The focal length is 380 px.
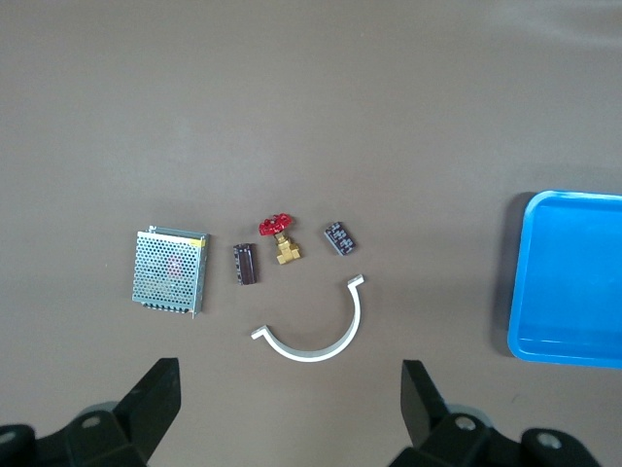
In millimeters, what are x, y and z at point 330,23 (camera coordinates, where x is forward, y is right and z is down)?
(564, 25, -322)

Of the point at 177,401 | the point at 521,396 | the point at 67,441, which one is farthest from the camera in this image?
the point at 521,396

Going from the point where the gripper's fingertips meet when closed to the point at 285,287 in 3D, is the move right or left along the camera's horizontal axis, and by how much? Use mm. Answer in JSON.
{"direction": "left", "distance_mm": 36}

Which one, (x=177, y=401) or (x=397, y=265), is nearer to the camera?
(x=177, y=401)

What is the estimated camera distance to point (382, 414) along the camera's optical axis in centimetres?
62.8

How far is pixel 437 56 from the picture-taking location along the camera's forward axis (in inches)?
22.21

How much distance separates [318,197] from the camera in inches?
23.35

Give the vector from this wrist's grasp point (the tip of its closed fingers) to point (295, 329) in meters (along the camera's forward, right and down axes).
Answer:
(0.453, -0.019, 0.088)

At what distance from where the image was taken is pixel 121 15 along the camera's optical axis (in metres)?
0.573

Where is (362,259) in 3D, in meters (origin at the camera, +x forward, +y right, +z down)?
(0.601, 0.076, 0.034)

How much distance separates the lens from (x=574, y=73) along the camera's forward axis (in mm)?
560

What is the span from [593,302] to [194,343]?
648mm

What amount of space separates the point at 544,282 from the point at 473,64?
35.6 cm

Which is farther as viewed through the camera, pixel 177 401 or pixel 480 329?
pixel 480 329

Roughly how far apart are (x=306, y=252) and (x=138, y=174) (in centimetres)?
29.6

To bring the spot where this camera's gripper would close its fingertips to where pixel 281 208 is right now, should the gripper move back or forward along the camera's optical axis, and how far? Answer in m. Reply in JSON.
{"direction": "forward", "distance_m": 0.432}

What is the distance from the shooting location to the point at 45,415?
0.648m

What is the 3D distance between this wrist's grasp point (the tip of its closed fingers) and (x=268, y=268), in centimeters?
44.8

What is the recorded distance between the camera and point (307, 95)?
22.70 inches

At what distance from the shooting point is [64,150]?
598mm

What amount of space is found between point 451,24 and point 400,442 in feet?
2.200

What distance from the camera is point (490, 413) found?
24.48 inches

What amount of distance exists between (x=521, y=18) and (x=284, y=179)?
42.7cm

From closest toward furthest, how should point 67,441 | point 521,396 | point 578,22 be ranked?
1. point 67,441
2. point 578,22
3. point 521,396

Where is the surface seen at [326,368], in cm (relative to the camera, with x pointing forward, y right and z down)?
(62.2, 2.0, 21.6)

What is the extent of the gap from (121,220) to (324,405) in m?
0.451
